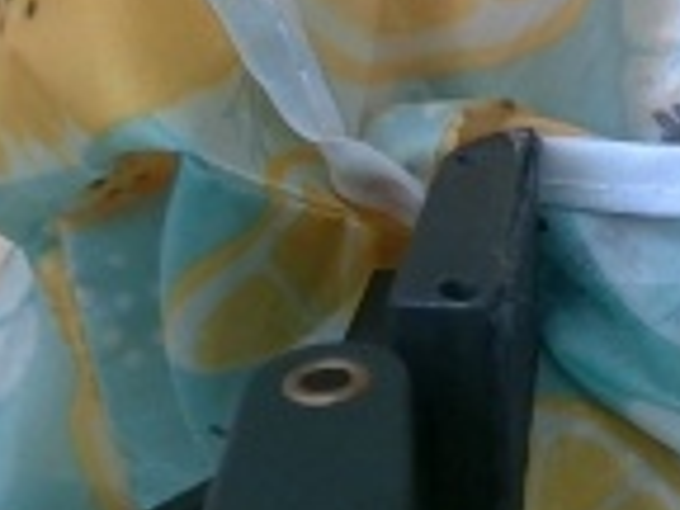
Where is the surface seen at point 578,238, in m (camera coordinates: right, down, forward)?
(0.023, -0.002, 0.099)

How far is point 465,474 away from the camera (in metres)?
0.076

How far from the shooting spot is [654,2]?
0.120 metres

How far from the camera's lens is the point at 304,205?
9.9cm

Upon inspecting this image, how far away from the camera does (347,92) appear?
0.337ft

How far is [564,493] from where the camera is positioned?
3.77 inches

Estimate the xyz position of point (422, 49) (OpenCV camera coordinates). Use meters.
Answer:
(0.010, -0.025, 0.122)

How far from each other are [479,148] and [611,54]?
3.6 cm

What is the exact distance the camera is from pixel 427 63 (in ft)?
0.401

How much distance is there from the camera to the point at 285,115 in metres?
0.097

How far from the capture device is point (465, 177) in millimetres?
91

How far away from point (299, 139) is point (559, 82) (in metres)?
0.040

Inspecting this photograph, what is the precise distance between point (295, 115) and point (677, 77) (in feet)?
0.165

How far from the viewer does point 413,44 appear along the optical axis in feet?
0.399

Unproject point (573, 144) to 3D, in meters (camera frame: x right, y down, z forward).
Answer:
(0.023, -0.011, 0.097)
